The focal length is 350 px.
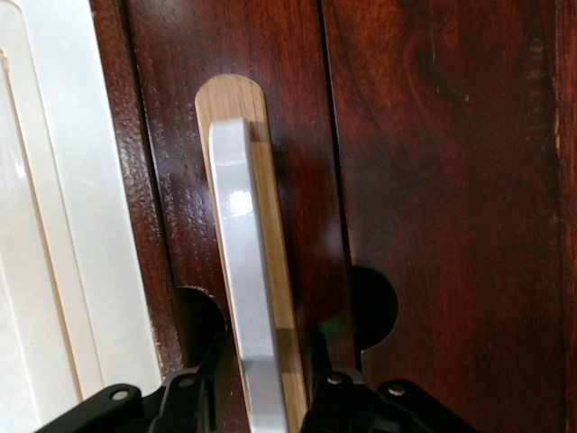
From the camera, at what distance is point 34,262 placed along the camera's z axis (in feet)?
0.522

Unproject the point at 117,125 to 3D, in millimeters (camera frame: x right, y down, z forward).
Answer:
(-74, -41, 149)

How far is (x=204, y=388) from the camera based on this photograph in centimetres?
11.5

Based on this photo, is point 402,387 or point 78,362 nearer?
point 402,387

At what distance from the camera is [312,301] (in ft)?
0.522

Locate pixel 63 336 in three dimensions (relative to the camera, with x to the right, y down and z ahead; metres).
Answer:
(-0.108, 0.055, 0.164)

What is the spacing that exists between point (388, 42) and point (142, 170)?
0.116 m

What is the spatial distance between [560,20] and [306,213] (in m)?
0.128

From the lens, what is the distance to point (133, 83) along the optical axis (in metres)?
0.146

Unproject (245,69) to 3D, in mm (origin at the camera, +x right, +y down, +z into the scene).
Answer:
(-19, -63, 145)

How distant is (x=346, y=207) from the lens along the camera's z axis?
0.501 ft

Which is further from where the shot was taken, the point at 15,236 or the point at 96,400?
the point at 15,236

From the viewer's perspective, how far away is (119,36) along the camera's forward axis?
0.467ft

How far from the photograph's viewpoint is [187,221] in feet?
0.508

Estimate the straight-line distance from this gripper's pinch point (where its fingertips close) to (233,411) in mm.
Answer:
43

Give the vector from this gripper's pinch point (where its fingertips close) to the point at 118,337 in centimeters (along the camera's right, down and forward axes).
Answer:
(-6.9, 0.3, 0.1)

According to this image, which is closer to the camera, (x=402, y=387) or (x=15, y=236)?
(x=402, y=387)

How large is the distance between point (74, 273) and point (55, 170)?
0.047 meters

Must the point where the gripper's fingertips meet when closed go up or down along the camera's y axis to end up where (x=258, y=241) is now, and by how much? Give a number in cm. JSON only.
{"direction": "up", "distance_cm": 4.5}

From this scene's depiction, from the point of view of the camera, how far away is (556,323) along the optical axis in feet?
0.529

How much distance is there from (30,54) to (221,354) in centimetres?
14.7

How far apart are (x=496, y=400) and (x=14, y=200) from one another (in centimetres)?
24.2

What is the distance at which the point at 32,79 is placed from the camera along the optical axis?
5.78 inches

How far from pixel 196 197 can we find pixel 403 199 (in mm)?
91

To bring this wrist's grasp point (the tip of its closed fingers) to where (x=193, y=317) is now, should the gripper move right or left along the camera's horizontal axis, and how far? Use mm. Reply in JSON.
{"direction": "left", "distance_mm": 33}
